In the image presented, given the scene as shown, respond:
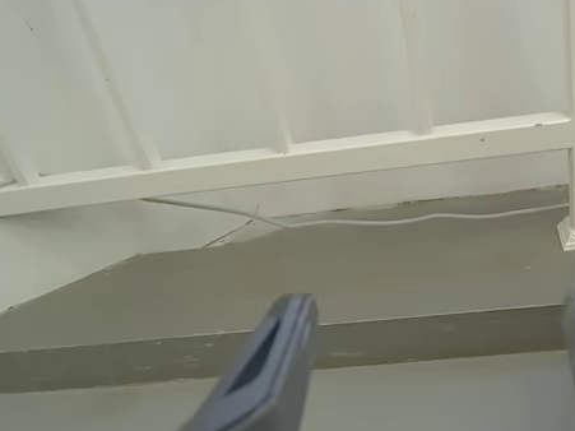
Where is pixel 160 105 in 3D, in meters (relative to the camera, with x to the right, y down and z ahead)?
(-0.196, -0.175, 1.076)

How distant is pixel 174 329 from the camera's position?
886mm

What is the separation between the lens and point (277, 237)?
105.6 centimetres

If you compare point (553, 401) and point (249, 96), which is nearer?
point (553, 401)

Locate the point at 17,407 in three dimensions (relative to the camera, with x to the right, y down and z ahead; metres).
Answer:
(-0.373, 0.272, 0.949)

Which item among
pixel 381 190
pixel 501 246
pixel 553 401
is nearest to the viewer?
pixel 553 401

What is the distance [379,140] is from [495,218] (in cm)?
24.9

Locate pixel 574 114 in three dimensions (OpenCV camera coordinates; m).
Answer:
(0.351, -0.127, 0.725)

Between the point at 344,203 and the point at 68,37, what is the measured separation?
0.480 m

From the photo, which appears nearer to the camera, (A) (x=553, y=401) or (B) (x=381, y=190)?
(A) (x=553, y=401)

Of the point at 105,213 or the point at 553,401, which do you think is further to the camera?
the point at 105,213

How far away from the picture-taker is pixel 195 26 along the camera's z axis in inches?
40.42

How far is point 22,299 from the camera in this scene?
42.05 inches

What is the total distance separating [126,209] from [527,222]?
2.129 feet

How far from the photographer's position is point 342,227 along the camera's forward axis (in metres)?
1.029

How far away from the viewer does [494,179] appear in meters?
1.008

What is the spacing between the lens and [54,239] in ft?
3.489

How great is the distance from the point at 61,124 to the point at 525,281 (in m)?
0.713

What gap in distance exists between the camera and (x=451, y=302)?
0.765 m

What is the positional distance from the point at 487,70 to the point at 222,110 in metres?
0.435

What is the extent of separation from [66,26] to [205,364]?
52.0 centimetres

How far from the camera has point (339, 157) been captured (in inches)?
32.48

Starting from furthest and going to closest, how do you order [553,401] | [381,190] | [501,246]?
[381,190] > [501,246] > [553,401]
